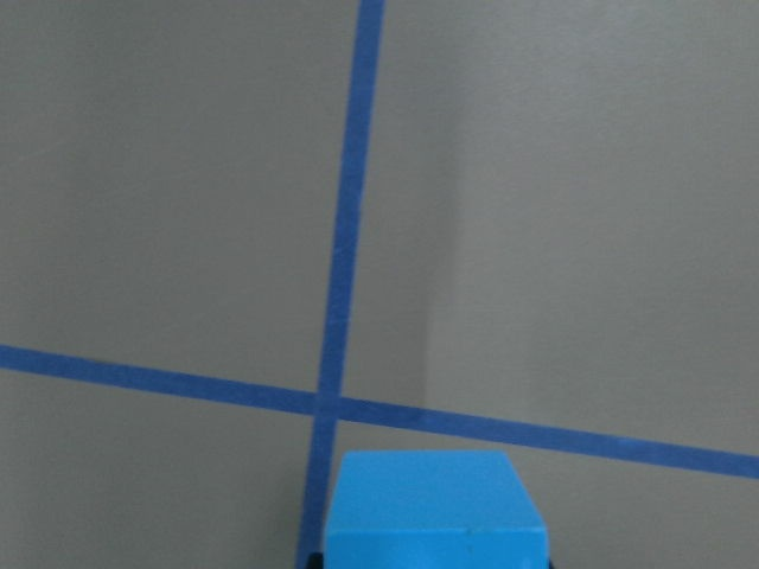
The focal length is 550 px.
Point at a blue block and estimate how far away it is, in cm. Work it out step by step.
Position in the image: (409, 509)
Opposite edges: (330, 509), (536, 509)
Size in pixels = 536 - 330 = 206 px
Physical size ≈ 4.9 cm
Distance = focal length × physical size / size in pixels = 550 × 4.9 / 206 = 13.1 cm
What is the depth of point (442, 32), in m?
0.214
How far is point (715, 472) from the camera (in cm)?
23.3
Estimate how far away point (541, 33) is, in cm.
21.4
